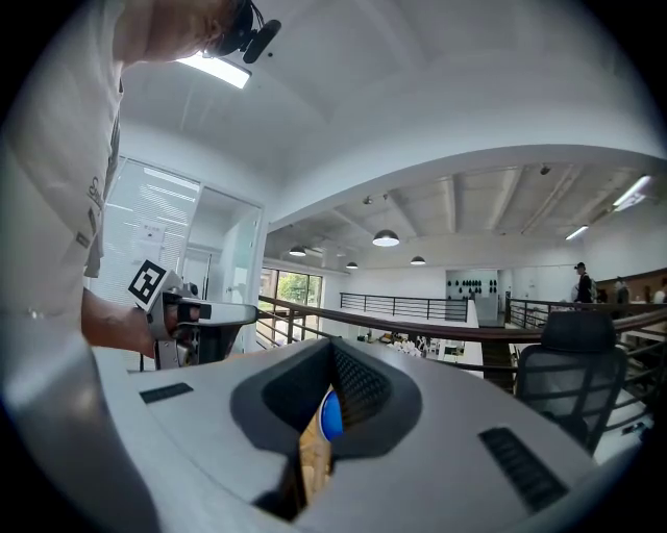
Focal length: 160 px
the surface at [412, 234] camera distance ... 19.4 ft.
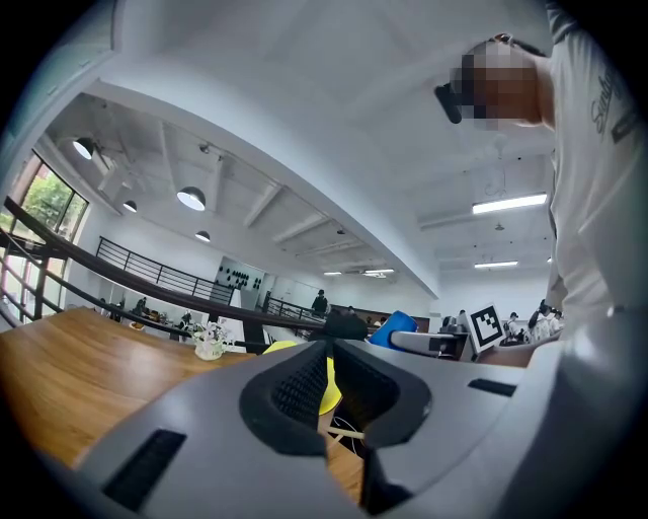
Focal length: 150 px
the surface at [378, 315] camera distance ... 19.3 ft.
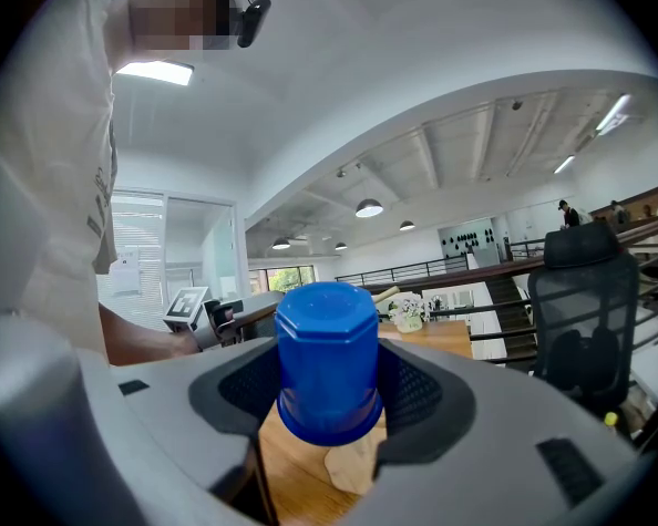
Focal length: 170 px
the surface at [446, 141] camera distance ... 9.4 ft.
